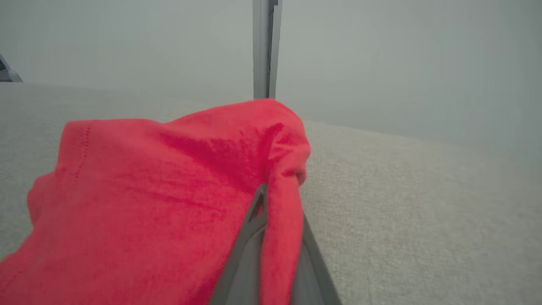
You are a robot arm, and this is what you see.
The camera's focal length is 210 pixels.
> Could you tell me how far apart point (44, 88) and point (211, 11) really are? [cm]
~37.3 centimeters
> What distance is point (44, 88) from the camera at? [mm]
About 352 millimeters from the camera.
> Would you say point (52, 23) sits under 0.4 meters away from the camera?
No.
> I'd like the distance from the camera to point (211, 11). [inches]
19.0 inches, roughly.
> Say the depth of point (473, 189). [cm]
Estimated at 18.4 centimeters.
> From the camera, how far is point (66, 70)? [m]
I'd estimate 0.670 meters.
